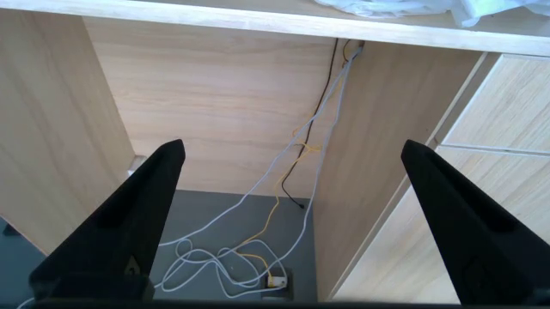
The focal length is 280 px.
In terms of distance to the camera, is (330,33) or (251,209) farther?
(251,209)

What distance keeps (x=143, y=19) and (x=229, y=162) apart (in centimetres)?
89.9

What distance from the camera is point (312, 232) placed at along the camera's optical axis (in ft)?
3.85

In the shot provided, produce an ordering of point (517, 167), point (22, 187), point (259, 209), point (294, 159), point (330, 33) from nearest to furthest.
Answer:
1. point (330, 33)
2. point (517, 167)
3. point (22, 187)
4. point (294, 159)
5. point (259, 209)

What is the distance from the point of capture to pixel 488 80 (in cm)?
28.8

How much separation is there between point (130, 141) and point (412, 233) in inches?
38.92

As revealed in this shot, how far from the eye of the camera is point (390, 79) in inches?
21.11

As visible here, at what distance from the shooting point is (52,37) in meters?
0.68

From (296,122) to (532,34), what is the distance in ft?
2.44

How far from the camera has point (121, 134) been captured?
3.314 ft

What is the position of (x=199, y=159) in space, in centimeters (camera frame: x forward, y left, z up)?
(113.5, 30.4, 1.0)

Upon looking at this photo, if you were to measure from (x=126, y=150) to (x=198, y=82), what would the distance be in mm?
407

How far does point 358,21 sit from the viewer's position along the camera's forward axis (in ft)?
0.80

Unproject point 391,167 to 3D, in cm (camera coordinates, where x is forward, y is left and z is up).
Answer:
(49.4, -19.9, -1.1)

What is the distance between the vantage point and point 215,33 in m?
0.78

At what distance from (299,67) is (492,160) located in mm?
581

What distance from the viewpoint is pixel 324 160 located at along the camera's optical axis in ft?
3.52

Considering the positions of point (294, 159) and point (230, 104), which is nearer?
point (230, 104)

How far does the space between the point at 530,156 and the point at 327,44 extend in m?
0.56

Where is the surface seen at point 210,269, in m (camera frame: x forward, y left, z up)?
(1.068, 0.244, -0.405)

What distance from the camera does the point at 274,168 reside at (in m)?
1.15

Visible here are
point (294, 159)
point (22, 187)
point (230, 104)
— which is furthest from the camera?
point (294, 159)
